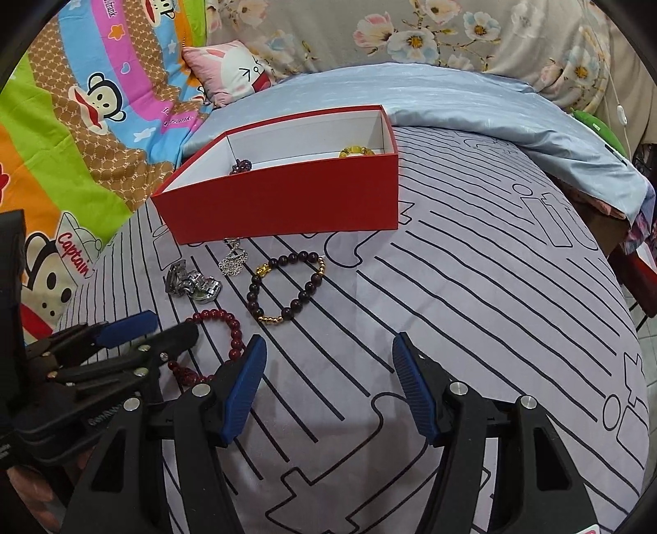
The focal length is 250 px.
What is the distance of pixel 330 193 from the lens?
7.11 inches

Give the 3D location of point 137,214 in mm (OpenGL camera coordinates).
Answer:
(-329, 106, -335)

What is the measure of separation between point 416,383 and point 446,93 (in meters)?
0.66

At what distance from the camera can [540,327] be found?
120mm

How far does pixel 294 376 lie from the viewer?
0.450 feet

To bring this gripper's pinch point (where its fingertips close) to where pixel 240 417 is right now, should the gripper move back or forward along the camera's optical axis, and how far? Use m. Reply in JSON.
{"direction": "back", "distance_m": 0.054}

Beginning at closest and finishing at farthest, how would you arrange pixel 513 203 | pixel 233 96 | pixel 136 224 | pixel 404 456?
pixel 404 456 → pixel 513 203 → pixel 136 224 → pixel 233 96

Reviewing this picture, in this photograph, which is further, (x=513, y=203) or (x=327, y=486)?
(x=513, y=203)

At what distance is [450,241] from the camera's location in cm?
18.2

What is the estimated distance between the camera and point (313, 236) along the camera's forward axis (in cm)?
21.2

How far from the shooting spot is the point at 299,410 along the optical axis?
0.12 metres

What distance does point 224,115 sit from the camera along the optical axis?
0.59 metres

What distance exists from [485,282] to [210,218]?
0.23 meters

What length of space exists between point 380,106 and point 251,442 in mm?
359

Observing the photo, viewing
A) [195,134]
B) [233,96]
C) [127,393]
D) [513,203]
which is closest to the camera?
[127,393]

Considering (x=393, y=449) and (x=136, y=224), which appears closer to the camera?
(x=393, y=449)

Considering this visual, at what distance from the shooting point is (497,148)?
29.4cm

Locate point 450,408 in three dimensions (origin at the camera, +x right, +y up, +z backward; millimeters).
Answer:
(38, -42, -67)

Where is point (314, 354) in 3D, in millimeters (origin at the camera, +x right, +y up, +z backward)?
(-9, -46, -145)

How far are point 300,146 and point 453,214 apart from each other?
0.757 ft

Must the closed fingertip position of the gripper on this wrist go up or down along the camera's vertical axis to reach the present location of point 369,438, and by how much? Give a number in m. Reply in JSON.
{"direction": "down", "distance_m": 0.045}

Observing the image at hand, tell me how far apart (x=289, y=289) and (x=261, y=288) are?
0.02 m

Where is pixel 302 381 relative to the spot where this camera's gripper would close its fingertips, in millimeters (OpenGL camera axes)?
(-17, -23, -6)

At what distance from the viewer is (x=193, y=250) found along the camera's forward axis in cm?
23.3

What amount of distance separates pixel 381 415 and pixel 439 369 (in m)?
0.05

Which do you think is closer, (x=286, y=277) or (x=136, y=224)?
(x=286, y=277)

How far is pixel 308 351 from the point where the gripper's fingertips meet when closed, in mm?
24
